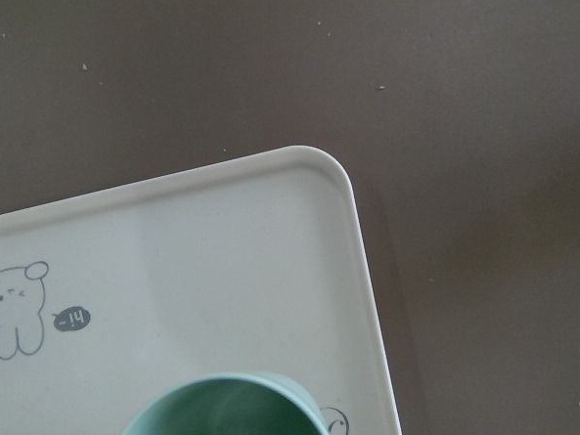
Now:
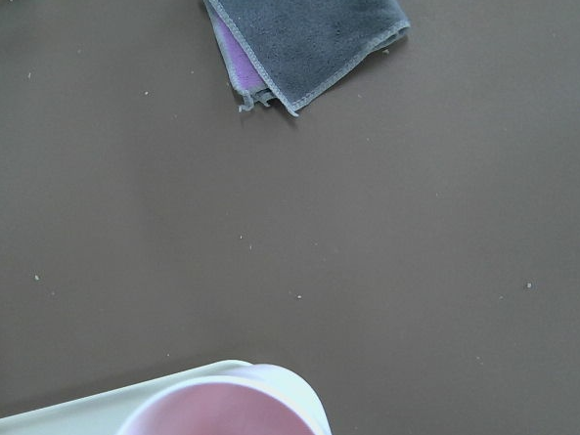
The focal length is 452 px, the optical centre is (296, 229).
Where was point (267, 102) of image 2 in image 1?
out of view
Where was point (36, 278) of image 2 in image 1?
[84, 67]
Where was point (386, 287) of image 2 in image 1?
[486, 78]
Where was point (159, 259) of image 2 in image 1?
[224, 47]
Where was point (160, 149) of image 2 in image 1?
out of view
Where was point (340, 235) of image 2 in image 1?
[436, 20]
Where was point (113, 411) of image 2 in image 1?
[157, 208]
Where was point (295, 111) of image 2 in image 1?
out of view
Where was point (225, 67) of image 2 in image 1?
out of view
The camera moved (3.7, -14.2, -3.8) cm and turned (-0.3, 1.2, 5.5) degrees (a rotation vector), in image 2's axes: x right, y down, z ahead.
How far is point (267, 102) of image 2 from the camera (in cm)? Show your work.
Match in image 1: out of view, so can't triangulate
Estimated depth ≈ 33.7 cm
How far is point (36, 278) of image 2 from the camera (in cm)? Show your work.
Match in image 1: (84, 67)
Lens distortion: small
Without the rotation = (84, 67) rotated by (0.3, -1.2, -5.5) degrees = (57, 84)
Parallax in y = 84 - 278 = -194 px
Pixels from centre = 84 - 229 = -145 px
Depth = (focal length * move down - pixels from centre * move ahead) / parallax = (452 * (-14.2) - (-145) * (-3.8)) / (-194) = (-6418.4 - 551) / (-194) = -6969.4 / (-194) = 35.9 cm
